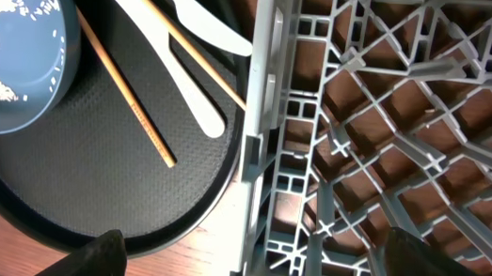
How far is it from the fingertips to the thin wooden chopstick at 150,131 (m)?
0.24 m

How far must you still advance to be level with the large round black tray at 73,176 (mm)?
219 mm

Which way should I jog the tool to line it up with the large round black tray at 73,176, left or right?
left

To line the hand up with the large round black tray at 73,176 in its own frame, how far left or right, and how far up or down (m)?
left by 0.20 m, down by 0.10 m

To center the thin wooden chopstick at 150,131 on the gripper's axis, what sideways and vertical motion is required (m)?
left by 0.10 m, down by 0.04 m

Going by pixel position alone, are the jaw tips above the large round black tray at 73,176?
no

